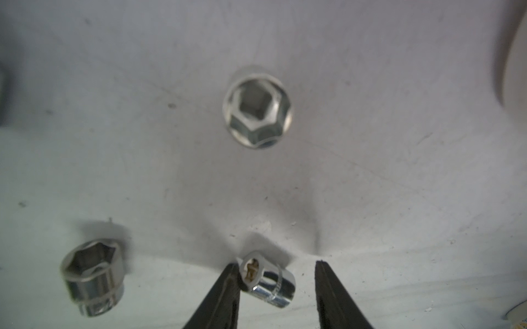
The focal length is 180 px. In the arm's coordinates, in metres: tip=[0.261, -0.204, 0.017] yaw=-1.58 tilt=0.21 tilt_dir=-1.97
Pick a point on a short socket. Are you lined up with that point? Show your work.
Short socket: pixel (268, 280)
Spot straight below the gripper: (270, 268)
Offset right in the picture: about -0.003 m
Offset up in the picture: about 0.005 m (measured parallel to the ground, though from here the point appears below the landing spot)
Picture right, in the arm's axes = (cos(yaw), sin(yaw)) = (cos(-1.58), sin(-1.58)) = (-0.009, -1.000)
Picture up, in the arm's axes = (-sin(yaw), cos(yaw)) = (1.000, -0.009)
Move = offset right * picture right + offset up * picture up = -0.003 * (-0.009, -1.000) + 0.005 * (1.000, -0.009) = (0.005, 0.003) m
New position = tip + move = (0.261, -0.204) + (0.005, 0.003) = (0.266, -0.201) m
Distance to move = sqrt(0.005^2 + 0.003^2) = 0.006 m
Lined up (within 0.02 m)? 0.006 < 0.02, so yes
